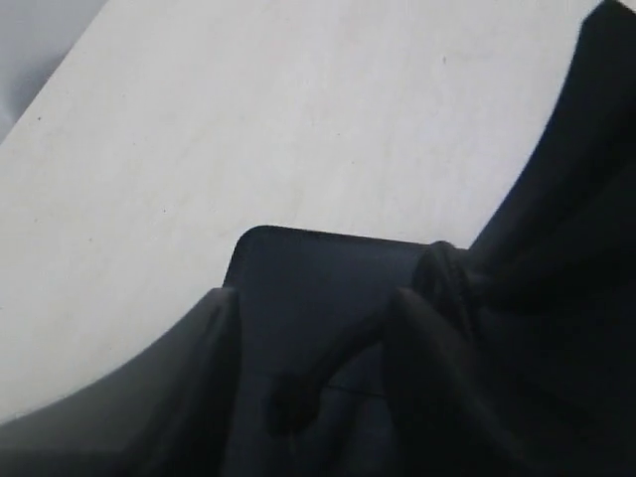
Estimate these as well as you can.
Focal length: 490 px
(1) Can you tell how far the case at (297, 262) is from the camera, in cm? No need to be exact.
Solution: 20 centimeters or so.
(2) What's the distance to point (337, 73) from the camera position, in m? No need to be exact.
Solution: Roughly 0.35 meters from the viewpoint.
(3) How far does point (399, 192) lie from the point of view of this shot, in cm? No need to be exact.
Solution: Roughly 28 centimeters from the viewpoint.
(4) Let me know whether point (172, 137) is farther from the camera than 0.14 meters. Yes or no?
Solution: yes
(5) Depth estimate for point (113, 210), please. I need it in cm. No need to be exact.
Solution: Roughly 32 centimeters from the viewpoint.
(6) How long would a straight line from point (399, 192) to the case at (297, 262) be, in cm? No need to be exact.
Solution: They're about 11 centimeters apart.
